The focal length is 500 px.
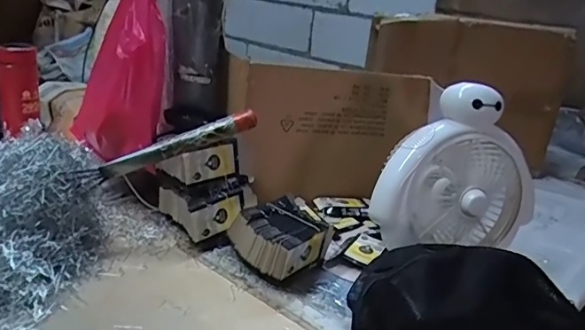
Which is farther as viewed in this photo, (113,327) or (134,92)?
(134,92)

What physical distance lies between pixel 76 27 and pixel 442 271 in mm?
2572

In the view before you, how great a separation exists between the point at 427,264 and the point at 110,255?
41.8 cm

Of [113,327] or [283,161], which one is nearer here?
[113,327]

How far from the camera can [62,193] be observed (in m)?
0.610

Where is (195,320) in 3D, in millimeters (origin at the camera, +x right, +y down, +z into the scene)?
(-111, 178, 570)

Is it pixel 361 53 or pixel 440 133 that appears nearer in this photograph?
pixel 440 133

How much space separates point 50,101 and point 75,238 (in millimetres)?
478

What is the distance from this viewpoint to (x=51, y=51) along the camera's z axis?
2513 millimetres

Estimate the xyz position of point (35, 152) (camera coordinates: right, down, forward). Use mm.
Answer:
(-305, -15, 593)

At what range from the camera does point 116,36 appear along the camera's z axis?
2.426 feet

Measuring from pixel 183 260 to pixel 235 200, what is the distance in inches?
4.59

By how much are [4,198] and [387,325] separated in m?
0.458

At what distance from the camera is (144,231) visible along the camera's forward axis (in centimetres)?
75.3

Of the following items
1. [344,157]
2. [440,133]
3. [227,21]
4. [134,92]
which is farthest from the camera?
[227,21]

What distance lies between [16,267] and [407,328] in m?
0.442

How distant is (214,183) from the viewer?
0.732 metres

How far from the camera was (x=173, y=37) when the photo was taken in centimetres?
78.2

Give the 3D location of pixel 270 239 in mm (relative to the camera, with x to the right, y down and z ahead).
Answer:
(-28, 96, 638)

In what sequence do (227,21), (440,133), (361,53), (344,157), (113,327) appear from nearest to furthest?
(113,327) → (440,133) → (344,157) → (361,53) → (227,21)

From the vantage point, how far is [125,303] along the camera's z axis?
1.924 ft

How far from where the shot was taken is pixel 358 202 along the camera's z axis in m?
0.894

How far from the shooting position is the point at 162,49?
747 mm
